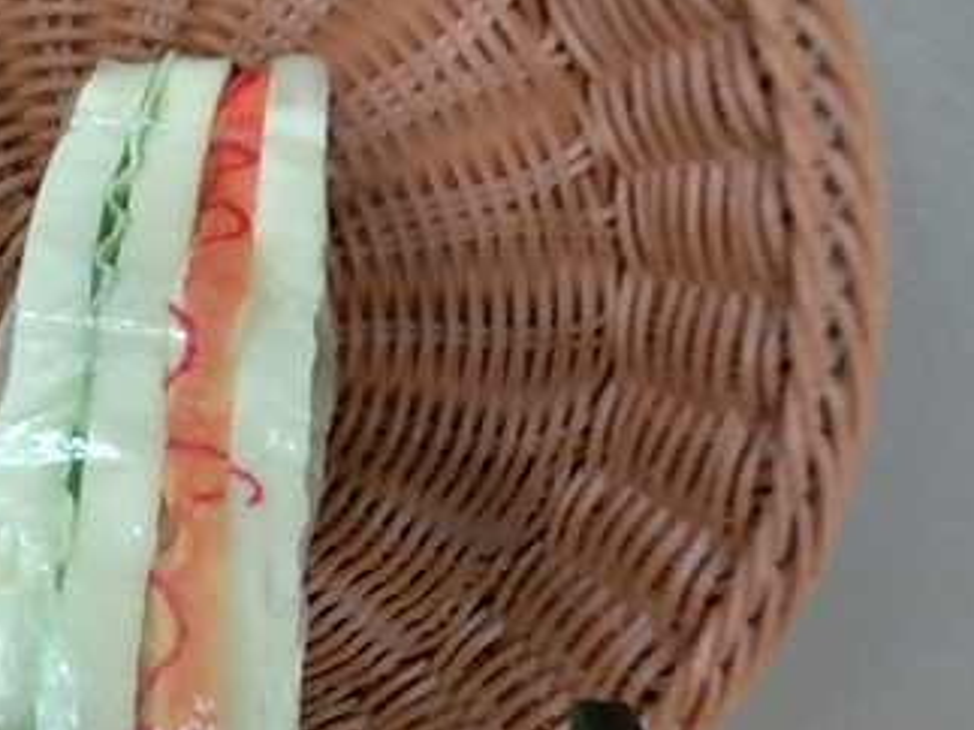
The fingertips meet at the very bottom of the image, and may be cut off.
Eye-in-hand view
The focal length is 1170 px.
- Tell me the horizontal and vertical moves to align the end effector with the triangular white-bread sandwich. Give it in centimeters. Use signs: + is right and down.
= (-1.3, -2.4)
